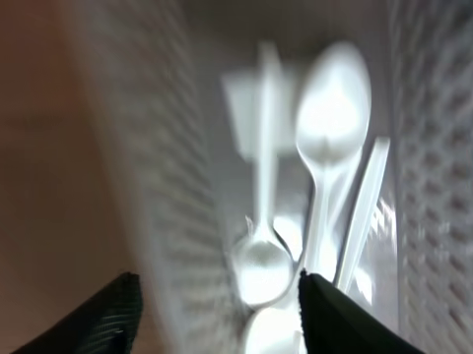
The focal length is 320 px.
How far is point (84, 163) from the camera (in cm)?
22.0
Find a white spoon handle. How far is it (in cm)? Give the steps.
Location: (269, 82)
Endpoints: (263, 226), (271, 44)
Size in the image = √((271 - 263)² + (226 - 44)²) = 182 px
Actual size ≈ 11.1 cm
Depth = focal length · actual size / size in the image = 320 · 11.1 / 182 = 19.5 cm
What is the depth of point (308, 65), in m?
0.178
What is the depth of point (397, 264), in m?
0.201
